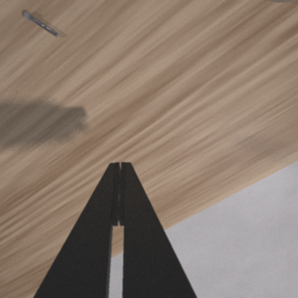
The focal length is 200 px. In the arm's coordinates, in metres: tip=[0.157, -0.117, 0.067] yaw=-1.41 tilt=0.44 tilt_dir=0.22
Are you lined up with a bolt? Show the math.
Bolt: pixel (30, 17)
Spot straight below the gripper: (127, 136)
Gap right in the picture ≈ -0.061 m
Gap up in the picture ≈ 0.086 m
Picture right, in the arm's axes = (cos(yaw), sin(yaw)) = (cos(-1.41), sin(-1.41)) = (0.160, -0.987)
Picture up, in the arm's axes = (-sin(yaw), cos(yaw)) = (0.987, 0.160)
Move = gap right * picture right + gap up * picture up = -0.061 * (0.160, -0.987) + 0.086 * (0.987, 0.160) = (0.075, 0.074) m
New position = tip + move = (0.157, -0.117) + (0.075, 0.074) = (0.232, -0.043) m
Length of the move = sqrt(0.075^2 + 0.074^2) = 0.105 m
Lined up (within 0.02 m)? 0.105 >= 0.02, so no
